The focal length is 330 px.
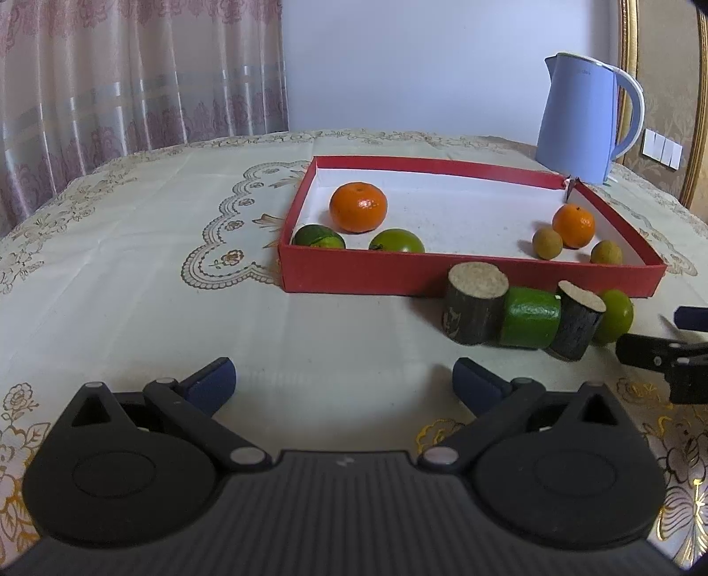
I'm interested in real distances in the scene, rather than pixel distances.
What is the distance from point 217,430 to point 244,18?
4.314 feet

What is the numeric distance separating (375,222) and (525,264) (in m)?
0.120

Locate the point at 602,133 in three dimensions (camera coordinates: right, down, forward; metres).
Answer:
(0.450, -0.259, 0.403)

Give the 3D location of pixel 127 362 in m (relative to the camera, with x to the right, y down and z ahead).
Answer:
(-0.122, 0.046, 0.152)

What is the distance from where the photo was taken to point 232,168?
419 mm

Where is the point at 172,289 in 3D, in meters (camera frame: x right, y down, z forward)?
(-0.120, 0.006, 0.206)

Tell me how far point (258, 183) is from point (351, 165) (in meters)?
0.113

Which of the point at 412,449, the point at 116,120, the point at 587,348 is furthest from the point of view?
the point at 116,120

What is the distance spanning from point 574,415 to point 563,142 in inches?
22.50

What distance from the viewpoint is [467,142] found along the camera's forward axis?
1.876 feet

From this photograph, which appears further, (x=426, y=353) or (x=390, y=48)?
(x=390, y=48)

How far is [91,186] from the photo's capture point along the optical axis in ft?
1.372

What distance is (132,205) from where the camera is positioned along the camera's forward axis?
0.331 m

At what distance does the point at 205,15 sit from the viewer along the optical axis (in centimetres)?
69.6

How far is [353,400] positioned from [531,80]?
47.32 inches

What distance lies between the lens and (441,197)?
0.322 metres

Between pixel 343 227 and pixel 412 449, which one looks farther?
pixel 343 227

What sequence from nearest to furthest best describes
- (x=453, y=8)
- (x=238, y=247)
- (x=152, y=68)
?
1. (x=238, y=247)
2. (x=152, y=68)
3. (x=453, y=8)

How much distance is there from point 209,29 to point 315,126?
591 millimetres

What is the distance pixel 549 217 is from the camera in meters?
0.304

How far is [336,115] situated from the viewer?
3.825ft

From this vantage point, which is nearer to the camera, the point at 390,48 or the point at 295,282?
the point at 295,282

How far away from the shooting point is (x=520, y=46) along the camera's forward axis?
0.782 metres
